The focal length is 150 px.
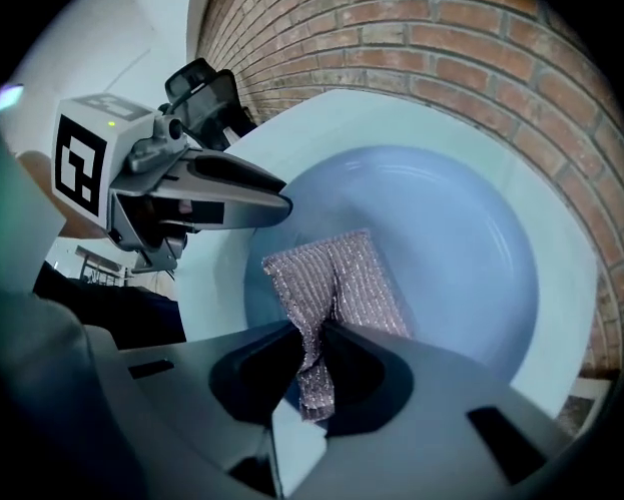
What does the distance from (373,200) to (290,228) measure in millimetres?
88

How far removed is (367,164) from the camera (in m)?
0.14

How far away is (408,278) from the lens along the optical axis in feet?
0.37

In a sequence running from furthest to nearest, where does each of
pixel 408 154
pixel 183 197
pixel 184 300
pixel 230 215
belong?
pixel 184 300
pixel 408 154
pixel 230 215
pixel 183 197

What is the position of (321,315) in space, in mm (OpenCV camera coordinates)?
(6, 45, 101)

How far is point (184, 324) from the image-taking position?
16.3cm

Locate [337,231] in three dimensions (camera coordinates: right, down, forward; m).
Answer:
(0.024, -0.017, 0.145)

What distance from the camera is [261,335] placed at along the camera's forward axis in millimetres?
73

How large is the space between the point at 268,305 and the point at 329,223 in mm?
95

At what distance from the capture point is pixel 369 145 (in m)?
0.19

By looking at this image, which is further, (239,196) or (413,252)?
(413,252)

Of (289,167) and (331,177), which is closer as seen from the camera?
(331,177)

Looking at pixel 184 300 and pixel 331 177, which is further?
pixel 184 300

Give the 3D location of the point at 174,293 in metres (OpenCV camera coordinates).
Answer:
(-0.217, 0.069, 0.189)

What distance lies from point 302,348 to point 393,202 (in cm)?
15.2

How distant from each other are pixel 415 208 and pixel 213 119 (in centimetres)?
131.8

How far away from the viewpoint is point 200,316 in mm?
159

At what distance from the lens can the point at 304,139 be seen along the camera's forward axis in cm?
23.3

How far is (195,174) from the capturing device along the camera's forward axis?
0.09 m

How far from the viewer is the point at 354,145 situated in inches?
7.60

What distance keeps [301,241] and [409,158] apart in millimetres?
140

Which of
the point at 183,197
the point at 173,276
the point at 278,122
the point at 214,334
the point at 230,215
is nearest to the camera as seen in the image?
the point at 183,197

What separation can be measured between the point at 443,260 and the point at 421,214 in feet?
0.15
